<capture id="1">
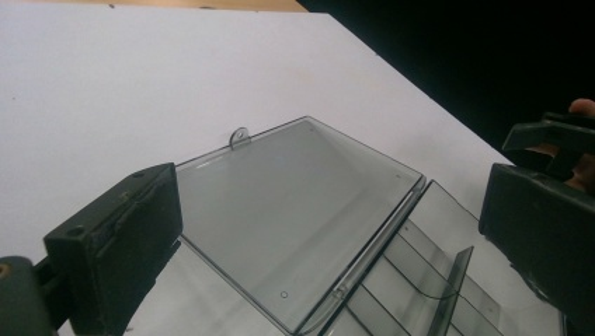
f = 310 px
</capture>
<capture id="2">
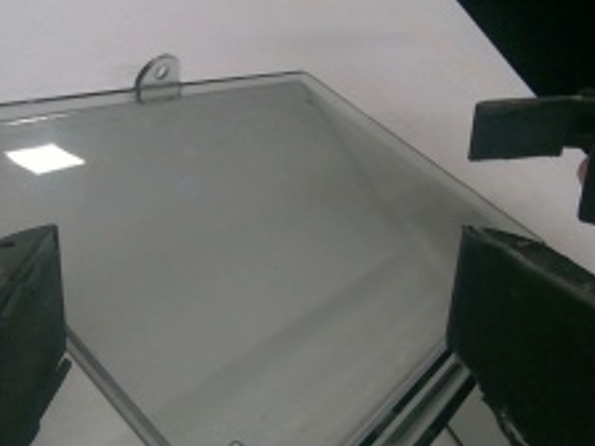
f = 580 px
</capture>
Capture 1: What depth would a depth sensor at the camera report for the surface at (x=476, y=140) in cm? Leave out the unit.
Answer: 48.7
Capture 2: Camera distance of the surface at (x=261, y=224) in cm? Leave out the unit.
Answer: 19.9
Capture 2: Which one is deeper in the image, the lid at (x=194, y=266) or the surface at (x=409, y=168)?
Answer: surface at (x=409, y=168)
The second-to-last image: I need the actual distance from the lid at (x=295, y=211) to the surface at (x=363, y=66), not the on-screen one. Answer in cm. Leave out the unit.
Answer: 33.5
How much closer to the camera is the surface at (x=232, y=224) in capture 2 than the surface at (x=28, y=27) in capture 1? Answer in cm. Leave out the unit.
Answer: 3.6
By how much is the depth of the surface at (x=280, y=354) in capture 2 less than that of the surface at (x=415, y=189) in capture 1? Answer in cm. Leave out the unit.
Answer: 6.0
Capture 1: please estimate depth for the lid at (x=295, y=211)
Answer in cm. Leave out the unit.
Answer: 22.4
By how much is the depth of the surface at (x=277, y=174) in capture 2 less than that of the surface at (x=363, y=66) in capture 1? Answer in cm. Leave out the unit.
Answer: 25.5
